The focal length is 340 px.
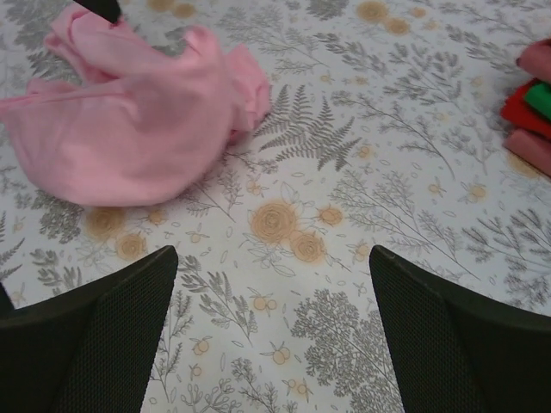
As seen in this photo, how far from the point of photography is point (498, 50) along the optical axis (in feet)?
1.299

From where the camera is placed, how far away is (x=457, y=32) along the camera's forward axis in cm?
41.1

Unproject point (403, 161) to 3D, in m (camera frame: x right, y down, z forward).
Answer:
(0.131, -0.050, 0.347)

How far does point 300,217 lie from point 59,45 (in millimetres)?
382

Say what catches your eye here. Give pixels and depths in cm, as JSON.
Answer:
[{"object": "pink t-shirt", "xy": [139, 120], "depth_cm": 27.7}]

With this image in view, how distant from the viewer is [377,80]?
1.278 ft

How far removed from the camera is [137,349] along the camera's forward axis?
10.7 cm

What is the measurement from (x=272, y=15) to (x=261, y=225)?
0.294 m

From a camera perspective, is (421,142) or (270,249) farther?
(421,142)

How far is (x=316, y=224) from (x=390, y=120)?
0.482 ft

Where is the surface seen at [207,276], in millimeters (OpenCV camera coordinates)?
(-63, 61, 313)

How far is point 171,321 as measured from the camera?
29.9 cm

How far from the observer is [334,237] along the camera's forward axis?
320 millimetres

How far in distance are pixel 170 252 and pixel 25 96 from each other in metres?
0.347

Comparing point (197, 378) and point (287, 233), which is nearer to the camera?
point (197, 378)

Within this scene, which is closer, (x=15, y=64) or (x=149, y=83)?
(x=149, y=83)

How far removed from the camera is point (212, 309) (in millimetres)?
301

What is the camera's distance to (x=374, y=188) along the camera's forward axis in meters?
0.337
